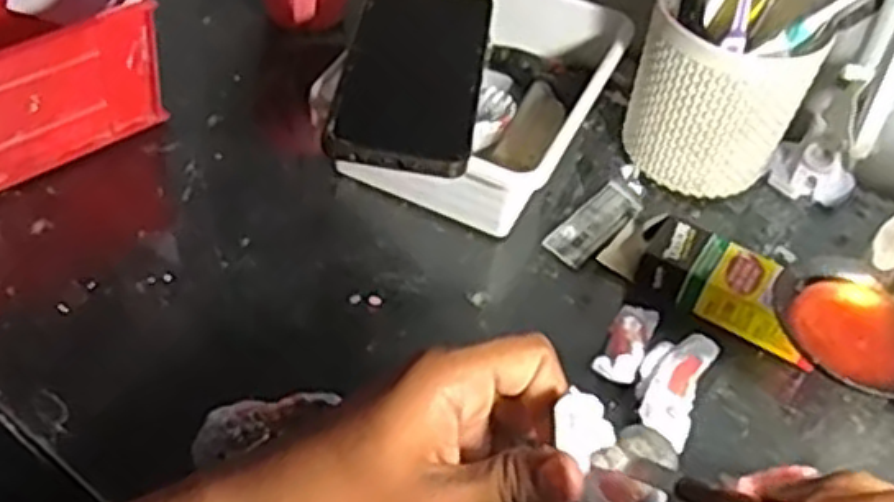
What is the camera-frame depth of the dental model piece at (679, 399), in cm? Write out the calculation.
Opposite edges: (698, 333), (660, 436)
Physical size parallel to the image plane ≈ 5.5 cm
Size in pixels = √((698 − 660)² + (436 − 333)²) = 110 px
Focal length ≈ 980 px
Distance = focal length × physical size / size in pixels = 980 × 5.5 / 110 = 49.0 cm
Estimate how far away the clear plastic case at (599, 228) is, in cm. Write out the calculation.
Opposite edges: (555, 259), (638, 184)
Physical size parallel to the image plane ≈ 6.5 cm
Size in pixels = √((638 − 555)² + (259 − 184)²) = 112 px
Distance = focal length × physical size / size in pixels = 980 × 6.5 / 112 = 56.9 cm
